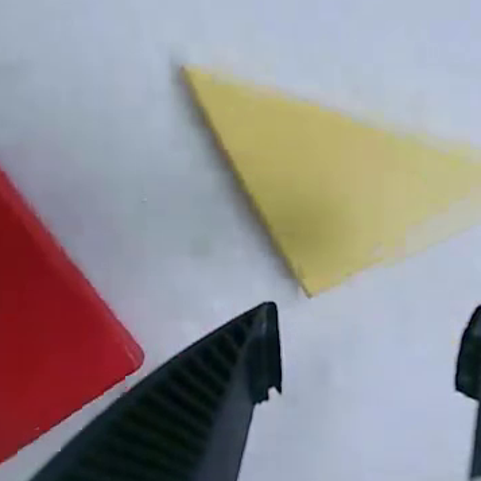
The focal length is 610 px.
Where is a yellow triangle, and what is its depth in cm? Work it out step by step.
Location: (340, 189)
Edge pixels: (306, 295), (356, 118)
Size in the image = sqrt((356 - 306)**2 + (295 - 118)**2) = 184 px
Physical size ~ 5.0 cm
Distance from the camera = focal length * physical size / size in the image = 610 * 5.0 / 184 = 16.6 cm
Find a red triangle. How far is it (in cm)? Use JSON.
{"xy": [15, 318], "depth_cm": 15.8}
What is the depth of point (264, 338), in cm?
12.0
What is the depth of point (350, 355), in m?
0.176
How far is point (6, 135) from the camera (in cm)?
15.1
